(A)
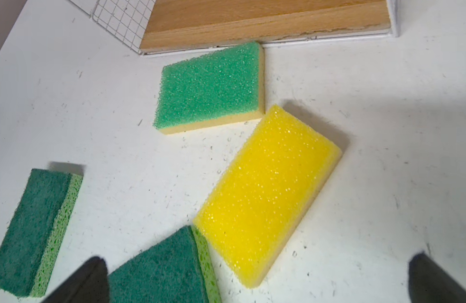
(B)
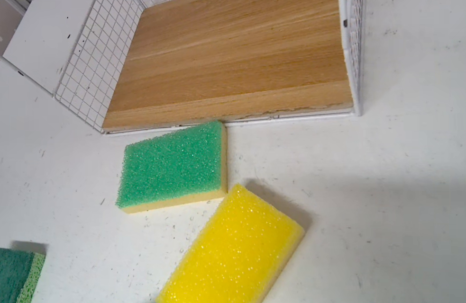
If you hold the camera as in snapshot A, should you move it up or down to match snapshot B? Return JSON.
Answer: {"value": "up"}
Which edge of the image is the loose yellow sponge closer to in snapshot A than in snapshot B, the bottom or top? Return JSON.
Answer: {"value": "top"}
